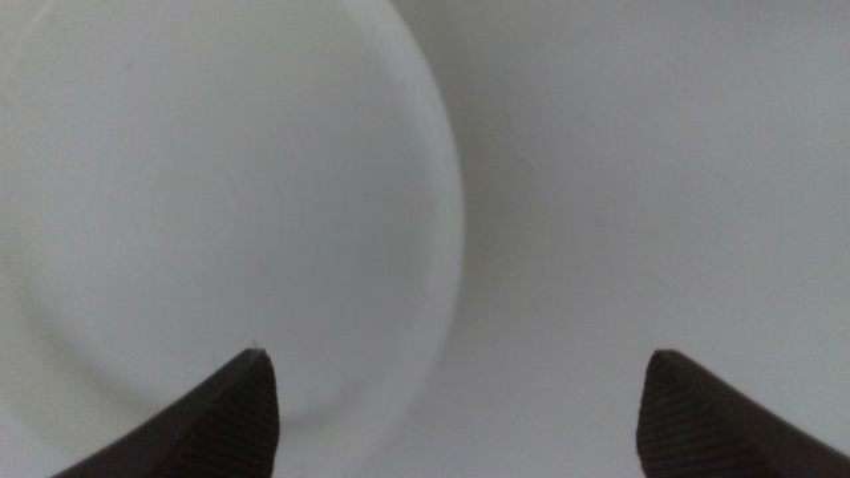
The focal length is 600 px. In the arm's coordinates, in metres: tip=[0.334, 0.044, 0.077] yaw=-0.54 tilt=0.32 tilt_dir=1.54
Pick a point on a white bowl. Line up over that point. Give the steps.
White bowl: pixel (226, 213)
Where the gripper would land: (478, 329)
Offset right in the picture ≈ -0.082 m
Offset up in the picture ≈ 0.035 m
Picture right, in the arm's axes = (cos(yaw), sin(yaw)) = (cos(-0.54), sin(-0.54)) = (0.858, -0.514)
Picture up, in the arm's axes = (-sin(yaw), cos(yaw)) = (0.514, 0.858)
Move = offset right × picture right + offset up × picture up = -0.082 × (0.858, -0.514) + 0.035 × (0.514, 0.858) = (-0.052, 0.072) m
New position = tip + move = (0.334, 0.044) + (-0.052, 0.072) = (0.282, 0.116) m
Length of the move = √((-0.052)² + 0.072²) = 0.089 m
Already lined up (within 0.02 m)? 0.089 ≥ 0.02, so no
